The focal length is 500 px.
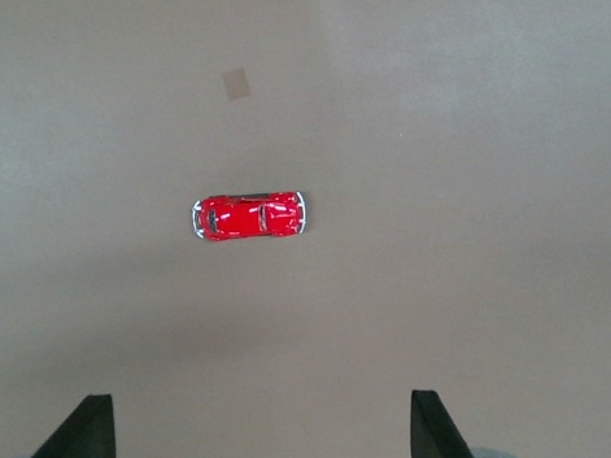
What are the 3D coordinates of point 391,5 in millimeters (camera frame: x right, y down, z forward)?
(86, -225, 498)

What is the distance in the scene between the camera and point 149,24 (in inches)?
19.80

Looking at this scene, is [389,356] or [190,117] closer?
[190,117]

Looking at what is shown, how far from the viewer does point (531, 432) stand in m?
0.58

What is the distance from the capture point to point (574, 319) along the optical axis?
0.55m

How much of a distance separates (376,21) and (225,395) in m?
0.43

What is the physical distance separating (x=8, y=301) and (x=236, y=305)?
0.839 ft

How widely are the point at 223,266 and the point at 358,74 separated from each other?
24.8 centimetres

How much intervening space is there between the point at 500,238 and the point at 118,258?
412 mm

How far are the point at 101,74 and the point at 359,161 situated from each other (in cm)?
28.4

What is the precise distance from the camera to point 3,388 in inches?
22.52

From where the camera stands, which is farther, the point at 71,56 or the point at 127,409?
the point at 127,409

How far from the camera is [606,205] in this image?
53.2cm

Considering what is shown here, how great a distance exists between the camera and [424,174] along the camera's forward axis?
528 millimetres

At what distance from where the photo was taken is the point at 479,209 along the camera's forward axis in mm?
534

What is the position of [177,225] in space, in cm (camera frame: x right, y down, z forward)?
(-13.8, -0.4, 54.0)

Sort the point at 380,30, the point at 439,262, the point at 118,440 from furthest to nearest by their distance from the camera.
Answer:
the point at 118,440 → the point at 439,262 → the point at 380,30

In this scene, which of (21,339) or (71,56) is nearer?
(71,56)

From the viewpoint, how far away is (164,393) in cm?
57.3

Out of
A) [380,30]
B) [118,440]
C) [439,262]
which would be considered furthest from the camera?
[118,440]

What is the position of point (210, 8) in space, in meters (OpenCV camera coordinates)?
(-0.096, -0.224, 0.500)

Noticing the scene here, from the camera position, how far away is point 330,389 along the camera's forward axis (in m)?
0.57

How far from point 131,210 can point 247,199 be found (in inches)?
5.05
